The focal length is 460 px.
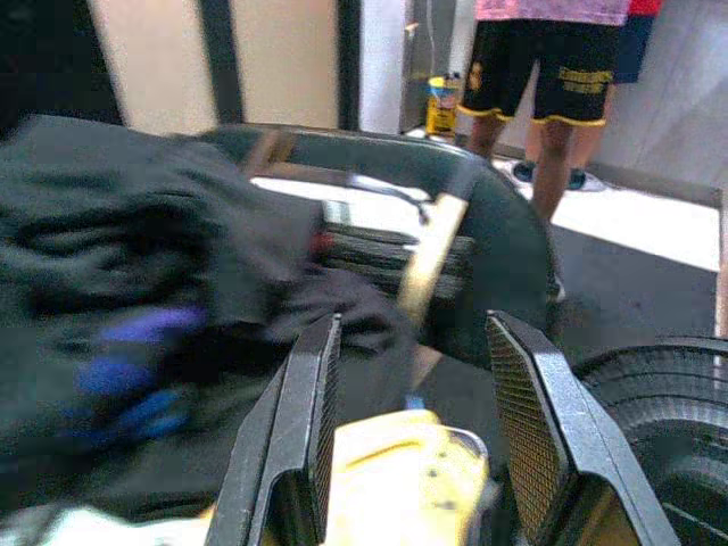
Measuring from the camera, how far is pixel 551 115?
1053 millimetres

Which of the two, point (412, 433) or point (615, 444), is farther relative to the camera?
point (412, 433)

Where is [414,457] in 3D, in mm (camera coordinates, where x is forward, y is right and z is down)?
(207, 22, 87)

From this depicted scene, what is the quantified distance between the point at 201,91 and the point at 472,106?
62.5 cm

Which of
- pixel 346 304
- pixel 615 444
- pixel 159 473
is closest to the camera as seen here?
pixel 615 444

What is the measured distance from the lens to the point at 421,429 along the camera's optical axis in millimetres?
218

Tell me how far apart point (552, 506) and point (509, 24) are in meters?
1.110

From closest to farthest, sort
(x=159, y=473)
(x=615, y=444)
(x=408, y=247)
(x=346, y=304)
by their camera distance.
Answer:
(x=615, y=444) → (x=159, y=473) → (x=346, y=304) → (x=408, y=247)

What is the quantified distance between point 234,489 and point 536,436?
0.163 feet

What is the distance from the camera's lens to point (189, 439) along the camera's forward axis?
198 mm

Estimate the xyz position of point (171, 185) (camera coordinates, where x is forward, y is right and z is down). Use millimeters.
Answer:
(208, -88, -36)

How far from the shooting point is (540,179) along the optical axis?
1.170m

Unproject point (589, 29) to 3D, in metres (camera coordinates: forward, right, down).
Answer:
(0.951, 0.462, -0.486)

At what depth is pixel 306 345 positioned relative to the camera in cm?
9.1

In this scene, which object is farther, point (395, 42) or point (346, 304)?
point (395, 42)

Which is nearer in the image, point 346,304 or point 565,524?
point 565,524

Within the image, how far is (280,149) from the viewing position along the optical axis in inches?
17.23

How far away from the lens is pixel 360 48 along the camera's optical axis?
0.977m

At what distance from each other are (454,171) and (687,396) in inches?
10.73

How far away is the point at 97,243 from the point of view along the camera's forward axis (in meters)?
0.198

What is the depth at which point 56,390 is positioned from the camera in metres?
0.163

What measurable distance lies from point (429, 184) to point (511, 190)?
0.069 m

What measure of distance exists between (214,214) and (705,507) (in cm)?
44.6
